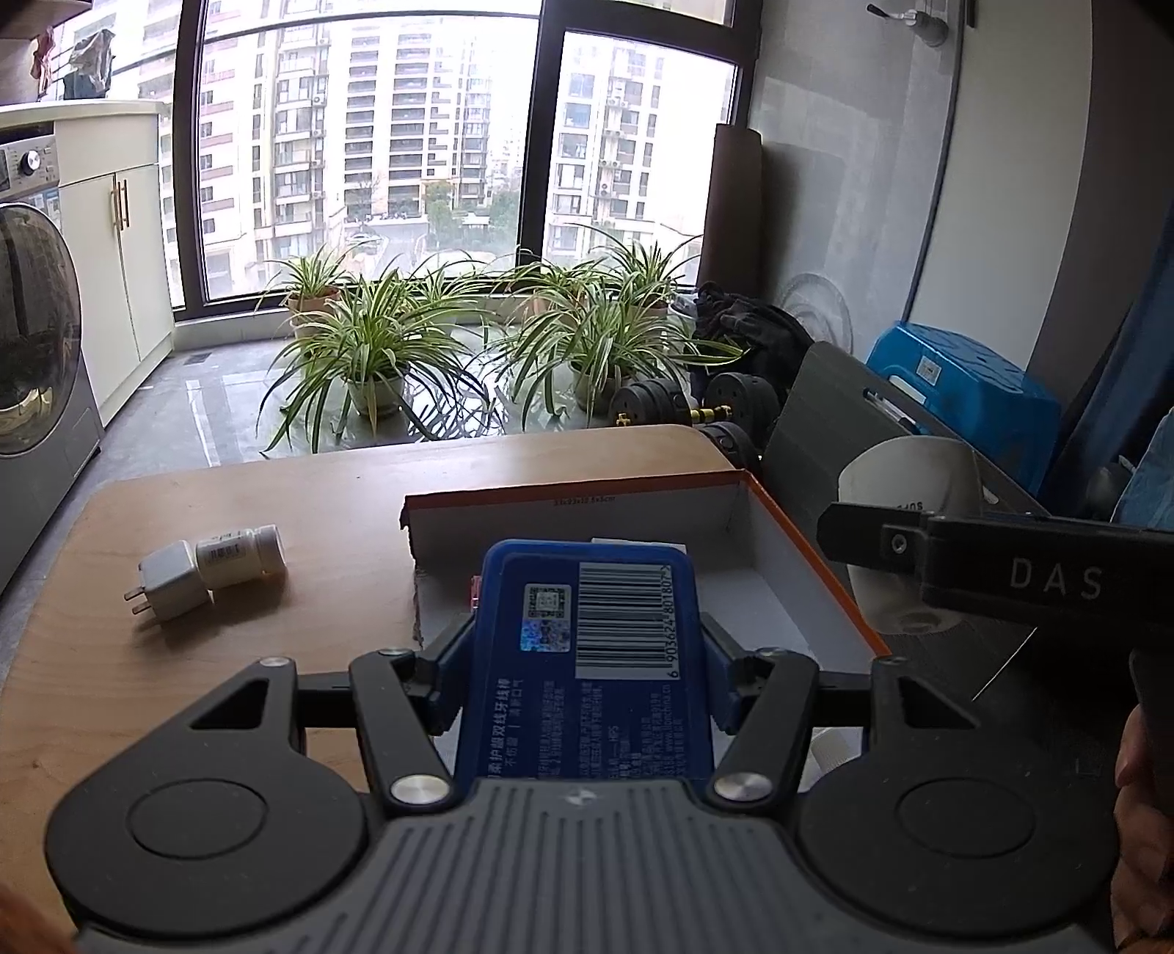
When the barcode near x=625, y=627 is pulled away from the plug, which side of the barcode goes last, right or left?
left
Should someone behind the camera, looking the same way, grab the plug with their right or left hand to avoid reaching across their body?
left
